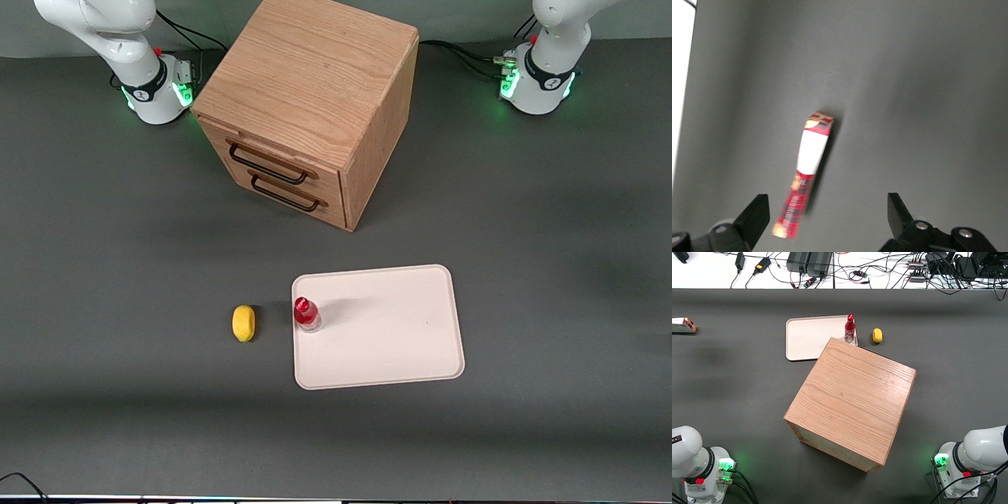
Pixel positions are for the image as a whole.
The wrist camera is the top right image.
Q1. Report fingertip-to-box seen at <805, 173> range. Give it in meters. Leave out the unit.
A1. 0.21

